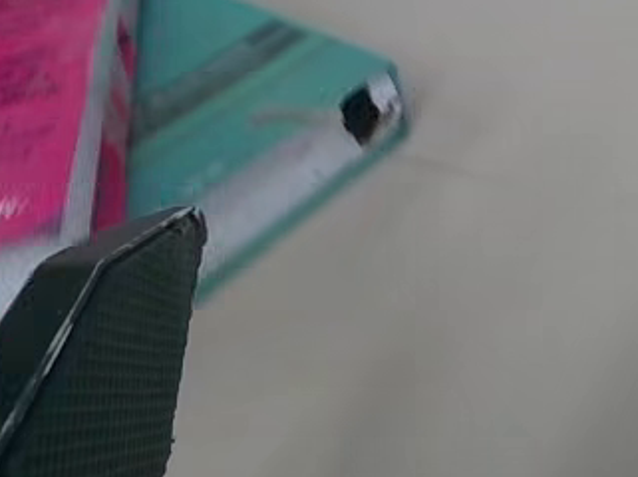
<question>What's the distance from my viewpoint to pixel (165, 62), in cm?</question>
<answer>The camera is separated from pixel (165, 62) by 28.0 cm.</answer>
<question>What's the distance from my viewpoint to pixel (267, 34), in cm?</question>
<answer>The camera is separated from pixel (267, 34) by 27.3 cm.</answer>
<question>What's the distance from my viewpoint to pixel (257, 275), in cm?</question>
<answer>The camera is separated from pixel (257, 275) by 22.9 cm.</answer>
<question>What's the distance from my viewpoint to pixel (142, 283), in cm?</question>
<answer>The camera is separated from pixel (142, 283) by 8.5 cm.</answer>
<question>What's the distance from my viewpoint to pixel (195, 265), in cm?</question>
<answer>The camera is separated from pixel (195, 265) by 10.3 cm.</answer>
